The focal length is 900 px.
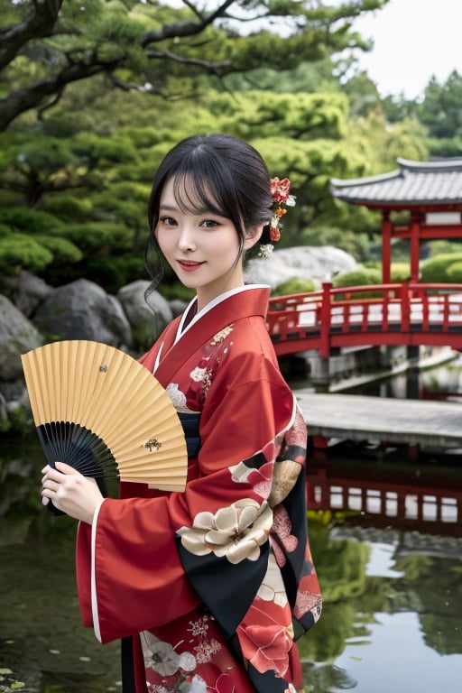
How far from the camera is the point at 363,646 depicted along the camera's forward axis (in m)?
5.66

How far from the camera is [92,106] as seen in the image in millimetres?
21172

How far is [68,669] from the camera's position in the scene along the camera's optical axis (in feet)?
16.9

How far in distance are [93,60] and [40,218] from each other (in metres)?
3.04

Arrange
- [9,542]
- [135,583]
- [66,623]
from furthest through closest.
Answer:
[9,542], [66,623], [135,583]

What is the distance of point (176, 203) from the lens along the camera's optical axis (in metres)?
2.04

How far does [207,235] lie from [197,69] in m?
17.5

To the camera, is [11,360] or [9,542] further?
[11,360]

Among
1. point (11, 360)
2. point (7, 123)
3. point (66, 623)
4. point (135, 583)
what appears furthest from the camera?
point (7, 123)

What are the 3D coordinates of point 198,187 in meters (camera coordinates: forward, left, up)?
(2.00, 0.07, 0.35)

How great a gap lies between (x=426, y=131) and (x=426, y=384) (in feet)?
83.4

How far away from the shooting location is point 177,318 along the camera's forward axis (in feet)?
7.78

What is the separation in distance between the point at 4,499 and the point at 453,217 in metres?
10.8

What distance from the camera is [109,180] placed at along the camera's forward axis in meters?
18.2

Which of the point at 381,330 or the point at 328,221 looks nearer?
the point at 381,330

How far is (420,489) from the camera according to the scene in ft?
32.0

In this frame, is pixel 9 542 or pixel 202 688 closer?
pixel 202 688

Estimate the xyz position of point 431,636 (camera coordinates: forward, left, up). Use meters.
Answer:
(5.83, -1.30, -1.88)

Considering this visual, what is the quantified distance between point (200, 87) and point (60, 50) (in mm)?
7329

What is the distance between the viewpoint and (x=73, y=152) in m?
17.5

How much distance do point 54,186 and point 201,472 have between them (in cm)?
1703

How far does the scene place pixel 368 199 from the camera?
55.3 ft

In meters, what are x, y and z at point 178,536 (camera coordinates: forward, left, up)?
(1.88, 0.11, -0.40)
